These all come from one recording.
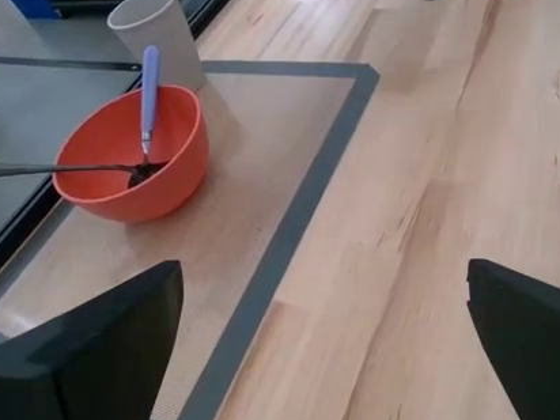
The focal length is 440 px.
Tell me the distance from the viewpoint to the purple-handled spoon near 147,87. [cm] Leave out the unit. 43.5
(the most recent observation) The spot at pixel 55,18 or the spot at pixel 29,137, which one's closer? spot at pixel 29,137
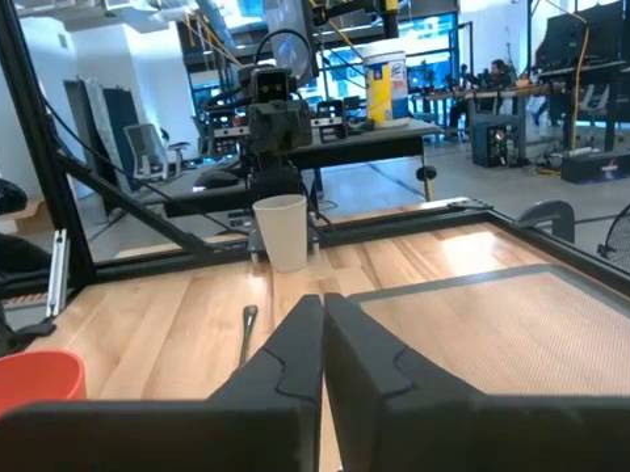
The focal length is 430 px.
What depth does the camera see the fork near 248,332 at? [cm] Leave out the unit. 50.6
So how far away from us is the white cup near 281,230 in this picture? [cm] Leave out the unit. 63.9
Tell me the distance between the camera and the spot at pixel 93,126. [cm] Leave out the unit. 456.5
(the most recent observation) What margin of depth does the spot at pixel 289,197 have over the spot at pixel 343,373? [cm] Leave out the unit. 60.9
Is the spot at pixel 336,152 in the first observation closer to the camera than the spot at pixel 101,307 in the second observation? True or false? true
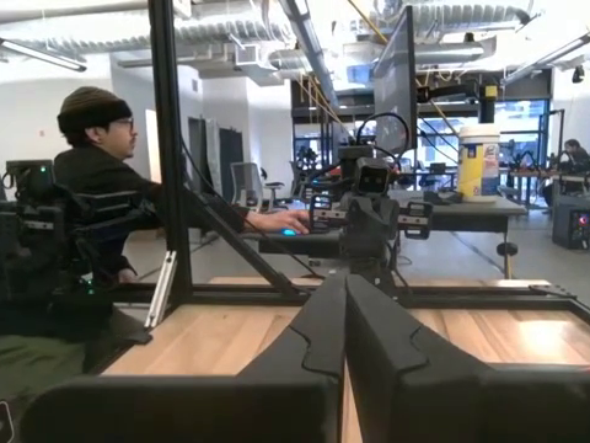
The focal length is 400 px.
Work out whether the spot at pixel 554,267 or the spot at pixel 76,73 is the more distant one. spot at pixel 76,73
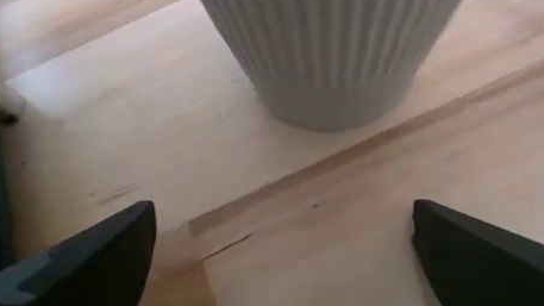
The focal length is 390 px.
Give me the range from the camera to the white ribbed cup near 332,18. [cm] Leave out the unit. 6.9
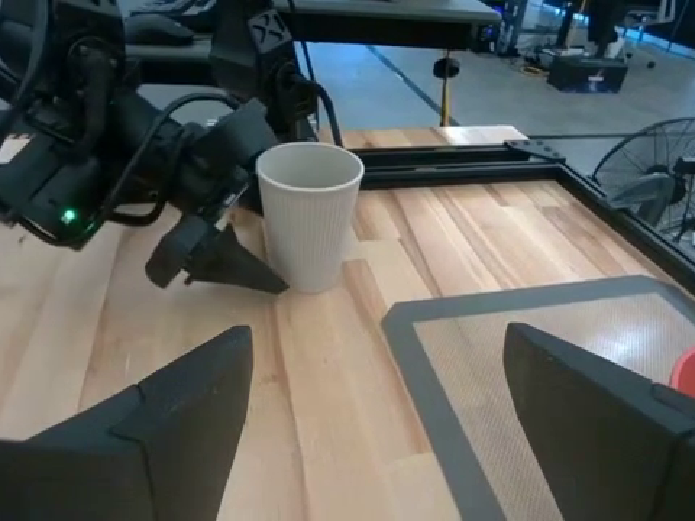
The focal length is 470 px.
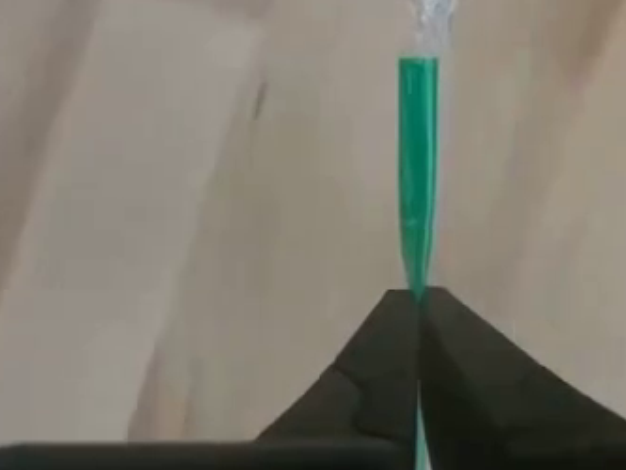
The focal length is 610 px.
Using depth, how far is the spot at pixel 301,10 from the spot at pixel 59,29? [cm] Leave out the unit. 5.9
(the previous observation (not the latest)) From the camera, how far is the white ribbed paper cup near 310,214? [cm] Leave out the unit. 35.5
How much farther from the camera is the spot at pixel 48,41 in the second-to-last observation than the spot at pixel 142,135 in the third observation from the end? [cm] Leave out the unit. 13.3
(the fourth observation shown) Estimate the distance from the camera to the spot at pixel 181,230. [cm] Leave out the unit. 12.3
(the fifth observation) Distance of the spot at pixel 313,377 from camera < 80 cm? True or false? true
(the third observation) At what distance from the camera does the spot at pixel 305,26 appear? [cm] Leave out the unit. 395.6
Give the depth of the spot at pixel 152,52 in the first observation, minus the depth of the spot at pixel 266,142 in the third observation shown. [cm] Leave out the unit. -503.3
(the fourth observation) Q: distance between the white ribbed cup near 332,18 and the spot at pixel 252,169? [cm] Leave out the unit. 6.9
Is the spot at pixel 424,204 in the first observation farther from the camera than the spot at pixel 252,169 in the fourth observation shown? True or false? true
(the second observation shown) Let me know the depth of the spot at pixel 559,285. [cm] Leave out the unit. 52.7
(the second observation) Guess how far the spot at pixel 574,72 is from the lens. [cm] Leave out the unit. 430.8
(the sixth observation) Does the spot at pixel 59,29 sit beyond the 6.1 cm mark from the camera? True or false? true
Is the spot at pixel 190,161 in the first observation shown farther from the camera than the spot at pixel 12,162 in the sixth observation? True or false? true
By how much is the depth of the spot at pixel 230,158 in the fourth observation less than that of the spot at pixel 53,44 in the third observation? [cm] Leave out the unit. 439.9
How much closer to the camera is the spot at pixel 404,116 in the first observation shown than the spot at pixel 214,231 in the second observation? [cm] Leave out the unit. 63.6
